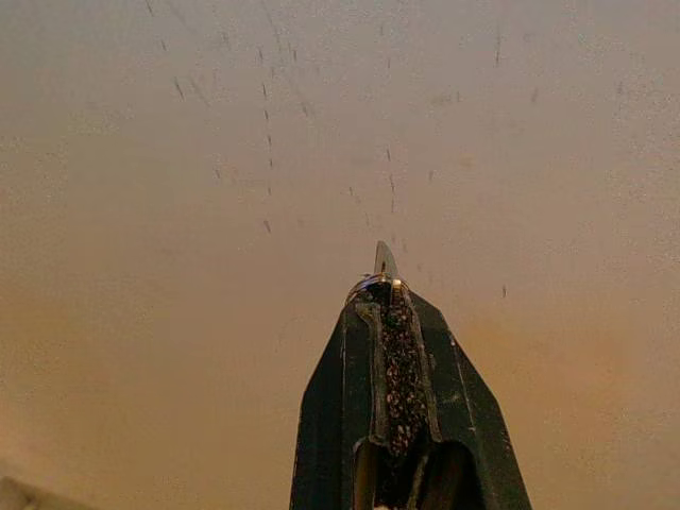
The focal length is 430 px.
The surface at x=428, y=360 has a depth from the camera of 7.8 centimeters.
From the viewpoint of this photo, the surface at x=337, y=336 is 8.6 centimeters away.
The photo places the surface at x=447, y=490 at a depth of 6.6 centimeters.
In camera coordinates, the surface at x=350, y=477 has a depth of 6.1 centimeters.
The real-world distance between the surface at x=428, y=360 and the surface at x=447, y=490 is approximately 2.1 centimeters.
